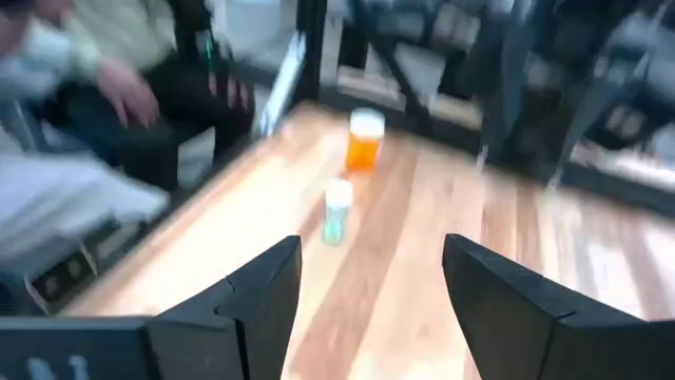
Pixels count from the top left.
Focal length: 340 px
Straight-line range from the fingertips to the orange bottle at (366, 121): 0.36 metres.
Straight-line range from the fingertips to the bluish white-capped bottle at (341, 189): 0.24 metres.
